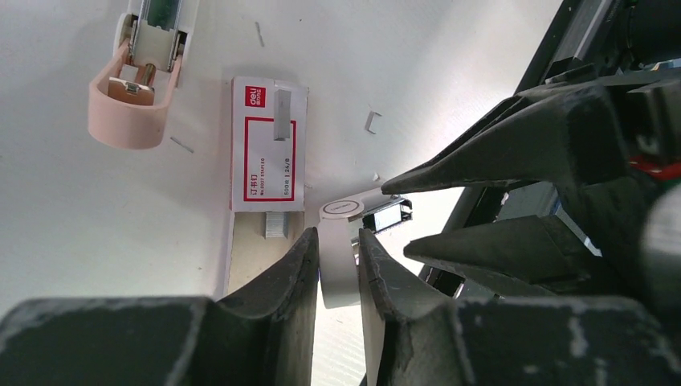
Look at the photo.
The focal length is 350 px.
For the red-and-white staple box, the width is 38 mm.
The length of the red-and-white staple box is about 68 mm.
